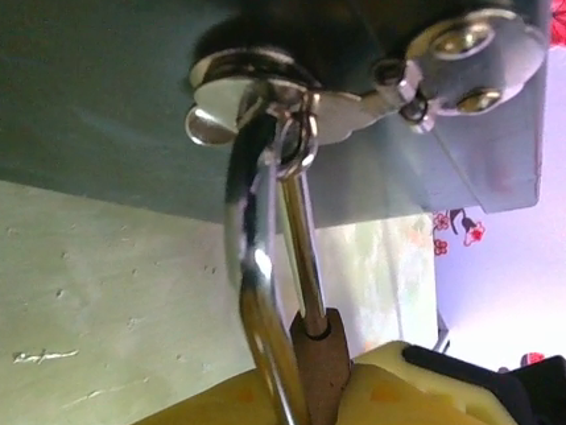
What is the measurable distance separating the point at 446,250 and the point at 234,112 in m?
0.615

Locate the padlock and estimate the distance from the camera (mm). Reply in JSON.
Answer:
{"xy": [322, 353], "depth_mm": 87}

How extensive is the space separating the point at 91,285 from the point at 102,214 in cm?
1.8

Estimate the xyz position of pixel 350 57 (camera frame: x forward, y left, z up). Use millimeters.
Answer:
(60, -8, 18)

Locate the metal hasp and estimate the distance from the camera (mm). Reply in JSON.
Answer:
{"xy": [276, 86], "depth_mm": 59}

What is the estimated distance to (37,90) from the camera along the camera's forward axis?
0.069 m

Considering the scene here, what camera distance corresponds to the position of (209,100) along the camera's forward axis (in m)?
0.063

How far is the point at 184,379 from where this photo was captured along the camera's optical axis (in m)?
0.162

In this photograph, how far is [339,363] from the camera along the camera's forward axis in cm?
8.6

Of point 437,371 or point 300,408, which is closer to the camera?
point 300,408

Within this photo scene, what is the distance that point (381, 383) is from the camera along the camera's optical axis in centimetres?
8.4

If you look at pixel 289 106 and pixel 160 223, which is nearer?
pixel 289 106

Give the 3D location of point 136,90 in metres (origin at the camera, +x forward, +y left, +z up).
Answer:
(0.069, 0.019, 0.016)

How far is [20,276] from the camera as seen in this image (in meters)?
0.112

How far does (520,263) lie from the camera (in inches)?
23.79

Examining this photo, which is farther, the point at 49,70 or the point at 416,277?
the point at 416,277

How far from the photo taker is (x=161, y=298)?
15.4 centimetres

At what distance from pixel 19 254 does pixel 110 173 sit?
31 mm

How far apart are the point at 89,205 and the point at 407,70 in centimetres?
9.5
